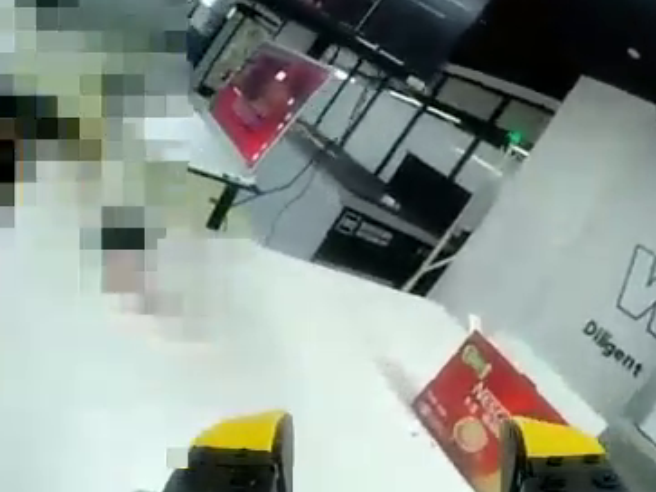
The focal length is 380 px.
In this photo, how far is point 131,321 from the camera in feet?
1.318

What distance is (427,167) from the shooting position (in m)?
3.748

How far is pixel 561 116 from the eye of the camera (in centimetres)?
243.3

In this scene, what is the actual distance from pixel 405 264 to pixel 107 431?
8.744ft

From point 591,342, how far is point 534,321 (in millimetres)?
472

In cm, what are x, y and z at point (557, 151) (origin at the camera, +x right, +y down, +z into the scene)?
(168.1, -71.5, 241.3)

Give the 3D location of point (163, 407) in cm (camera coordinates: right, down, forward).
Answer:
(-16.7, 15.6, 32.9)

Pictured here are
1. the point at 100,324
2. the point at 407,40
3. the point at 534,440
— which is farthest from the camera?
the point at 407,40

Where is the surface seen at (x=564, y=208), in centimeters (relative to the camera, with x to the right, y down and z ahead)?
(165.8, -26.1, 232.6)

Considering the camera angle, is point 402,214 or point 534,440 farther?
point 402,214

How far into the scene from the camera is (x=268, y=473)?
7.8 cm

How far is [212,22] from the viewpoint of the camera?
174.95 inches

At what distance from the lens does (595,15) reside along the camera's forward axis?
5.480 feet

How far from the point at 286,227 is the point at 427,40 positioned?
2138 millimetres

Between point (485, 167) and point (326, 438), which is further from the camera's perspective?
point (485, 167)

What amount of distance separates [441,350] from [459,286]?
2.052 m

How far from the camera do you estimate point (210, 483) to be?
0.072 metres

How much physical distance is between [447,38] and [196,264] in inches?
21.58

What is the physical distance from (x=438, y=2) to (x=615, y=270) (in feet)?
7.853

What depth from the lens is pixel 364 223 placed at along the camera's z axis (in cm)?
246.0

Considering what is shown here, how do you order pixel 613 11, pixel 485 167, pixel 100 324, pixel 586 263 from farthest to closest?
pixel 485 167 → pixel 586 263 → pixel 613 11 → pixel 100 324

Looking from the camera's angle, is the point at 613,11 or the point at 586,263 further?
the point at 586,263

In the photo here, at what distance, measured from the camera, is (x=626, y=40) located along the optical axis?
163.1 centimetres
